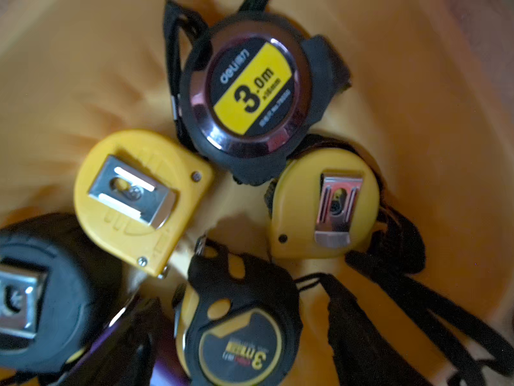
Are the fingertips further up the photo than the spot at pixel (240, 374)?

yes

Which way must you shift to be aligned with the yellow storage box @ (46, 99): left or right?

left

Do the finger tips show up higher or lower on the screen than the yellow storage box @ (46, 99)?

lower

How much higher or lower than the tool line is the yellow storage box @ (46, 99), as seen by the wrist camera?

79 mm up

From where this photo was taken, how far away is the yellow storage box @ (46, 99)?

86 mm

